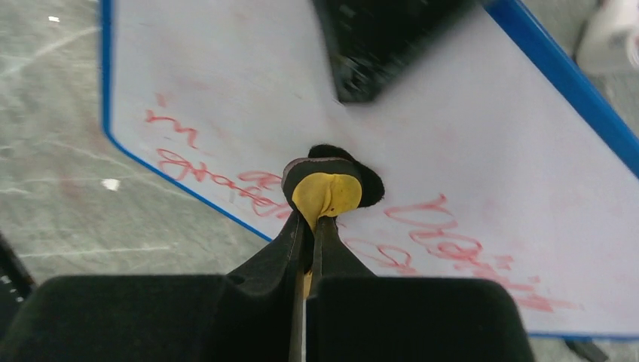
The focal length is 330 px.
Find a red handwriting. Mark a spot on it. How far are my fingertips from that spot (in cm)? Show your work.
Where the fingertips would meet: at (312, 220), depth ≈ 14.9 cm
Red handwriting: at (386, 262), depth ≈ 19.3 cm
Forward = object depth − fingertip depth = 19.3 − 14.9 = 4.4 cm
Right of the fingertips ≈ 4.2 cm
Down from the fingertips ≈ 3.0 cm
Total distance = √(forward² + right² + down²) = √(4.4² + 4.2² + 3.0²) = 6.8 cm
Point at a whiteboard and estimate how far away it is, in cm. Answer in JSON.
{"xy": [509, 207], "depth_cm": 13.0}
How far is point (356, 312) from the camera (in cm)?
3.1
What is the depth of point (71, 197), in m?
0.215
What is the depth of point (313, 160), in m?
0.131
